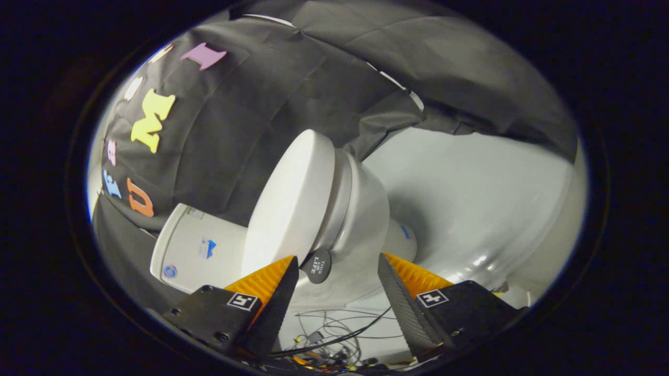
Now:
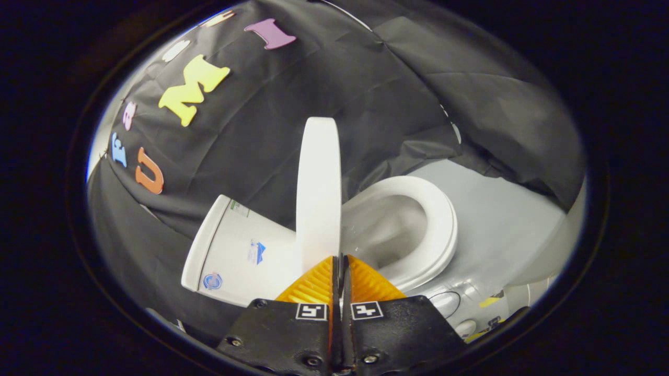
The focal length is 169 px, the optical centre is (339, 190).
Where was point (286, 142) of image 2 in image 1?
[239, 147]
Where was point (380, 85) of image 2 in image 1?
[314, 69]
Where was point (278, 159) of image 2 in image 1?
[237, 164]
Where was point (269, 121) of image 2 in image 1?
[220, 131]
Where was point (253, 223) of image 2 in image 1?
[206, 224]
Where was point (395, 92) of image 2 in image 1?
[331, 72]
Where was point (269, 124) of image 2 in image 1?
[220, 134]
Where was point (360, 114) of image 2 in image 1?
[303, 103]
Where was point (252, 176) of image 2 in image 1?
[220, 184]
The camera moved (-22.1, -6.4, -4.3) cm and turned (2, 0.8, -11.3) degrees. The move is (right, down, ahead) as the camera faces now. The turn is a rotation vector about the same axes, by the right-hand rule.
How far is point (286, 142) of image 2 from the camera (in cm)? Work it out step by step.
In image 1: (239, 147)
Lens distortion: too large to triangulate
Estimated depth ≈ 84.2 cm
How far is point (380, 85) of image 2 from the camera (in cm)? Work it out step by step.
In image 1: (314, 69)
Lens distortion: too large to triangulate
Estimated depth ≈ 71.4 cm
